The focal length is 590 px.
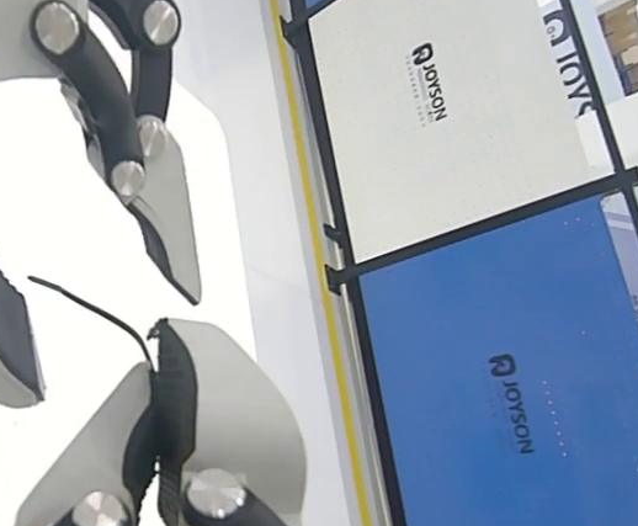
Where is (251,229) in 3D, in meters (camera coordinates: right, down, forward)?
(-0.246, -0.109, 2.078)

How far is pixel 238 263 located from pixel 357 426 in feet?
6.379

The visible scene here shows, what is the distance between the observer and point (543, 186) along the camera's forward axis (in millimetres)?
2428

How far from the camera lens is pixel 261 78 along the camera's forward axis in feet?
8.370

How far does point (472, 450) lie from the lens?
7.459 feet

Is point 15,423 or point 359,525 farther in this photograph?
point 359,525

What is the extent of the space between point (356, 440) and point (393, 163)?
1202mm

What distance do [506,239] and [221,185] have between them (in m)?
1.975

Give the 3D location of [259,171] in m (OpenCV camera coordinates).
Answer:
(-0.241, -0.335, 2.267)

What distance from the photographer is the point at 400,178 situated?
267.1cm

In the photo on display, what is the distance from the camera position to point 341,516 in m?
2.040

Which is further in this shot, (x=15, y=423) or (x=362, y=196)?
(x=362, y=196)

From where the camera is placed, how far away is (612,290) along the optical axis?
2.253m

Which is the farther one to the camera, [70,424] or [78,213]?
[78,213]

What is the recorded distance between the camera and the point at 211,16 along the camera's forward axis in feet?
7.562

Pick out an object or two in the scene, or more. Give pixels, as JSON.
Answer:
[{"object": "zip tie", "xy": [111, 318]}]

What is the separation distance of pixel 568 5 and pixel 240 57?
1179 millimetres

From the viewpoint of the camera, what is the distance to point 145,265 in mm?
448
